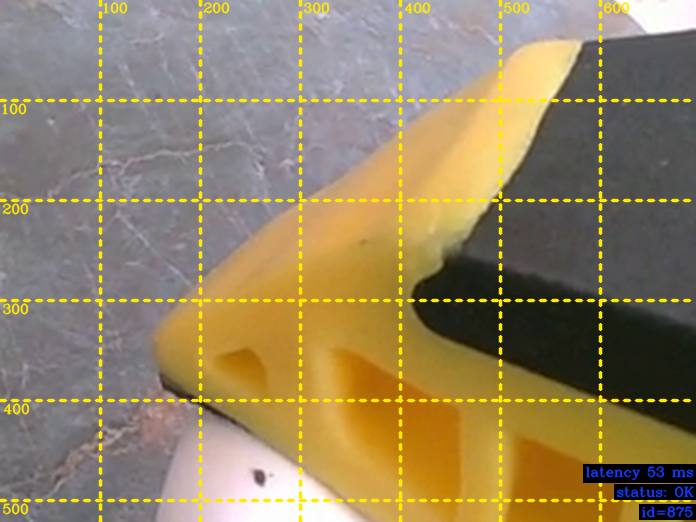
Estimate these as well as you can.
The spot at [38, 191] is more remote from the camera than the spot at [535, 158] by 131mm.
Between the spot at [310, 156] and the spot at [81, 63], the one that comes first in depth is the spot at [81, 63].
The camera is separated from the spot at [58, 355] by 178mm.
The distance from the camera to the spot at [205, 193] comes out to 233mm.
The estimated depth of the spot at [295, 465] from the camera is 72mm.
